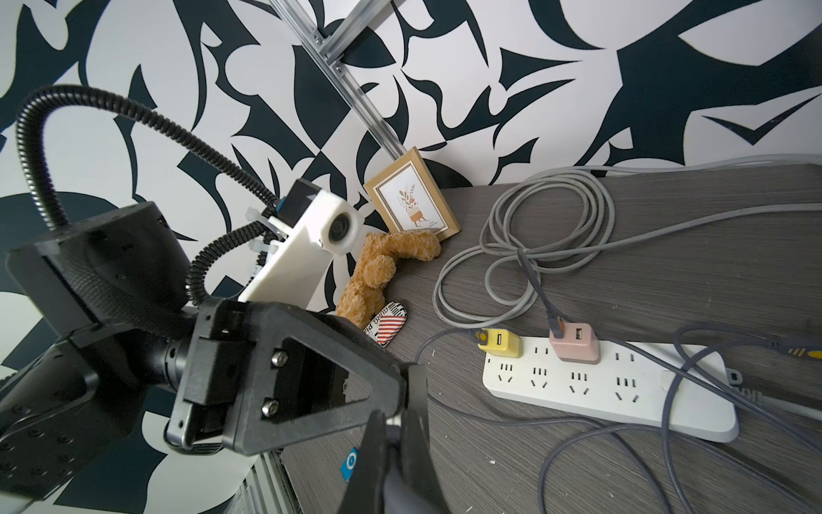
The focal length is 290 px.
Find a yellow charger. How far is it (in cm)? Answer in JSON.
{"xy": [498, 342], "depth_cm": 35.3}
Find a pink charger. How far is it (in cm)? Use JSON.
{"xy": [573, 345], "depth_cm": 30.4}
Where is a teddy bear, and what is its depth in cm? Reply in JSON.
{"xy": [378, 271], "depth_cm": 59.2}
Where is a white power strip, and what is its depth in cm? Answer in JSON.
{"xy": [601, 391], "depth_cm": 30.4}
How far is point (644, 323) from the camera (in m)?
0.335
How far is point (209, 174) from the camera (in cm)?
54.1
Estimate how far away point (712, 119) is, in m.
0.361
